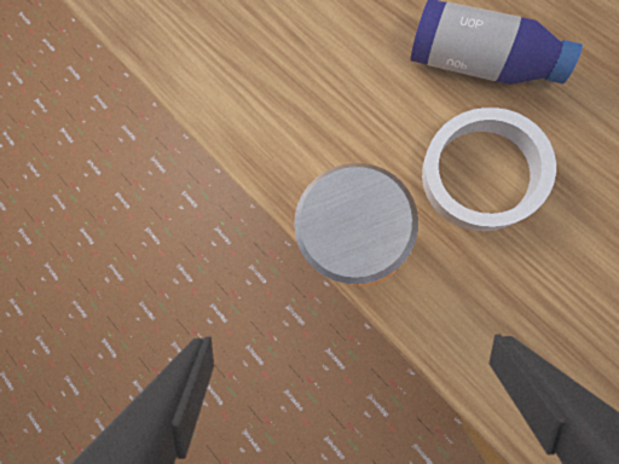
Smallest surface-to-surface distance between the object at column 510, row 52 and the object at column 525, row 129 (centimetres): 2.5 cm
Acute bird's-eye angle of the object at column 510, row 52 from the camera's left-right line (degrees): 20°
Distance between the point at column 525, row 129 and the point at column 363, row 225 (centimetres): 17.3 cm
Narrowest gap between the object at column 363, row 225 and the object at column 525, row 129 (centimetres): 3.0 cm
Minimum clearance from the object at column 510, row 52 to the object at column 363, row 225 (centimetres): 12.3 cm
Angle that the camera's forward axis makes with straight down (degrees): 13°
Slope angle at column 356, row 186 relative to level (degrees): 0°
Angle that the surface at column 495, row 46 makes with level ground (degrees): 33°
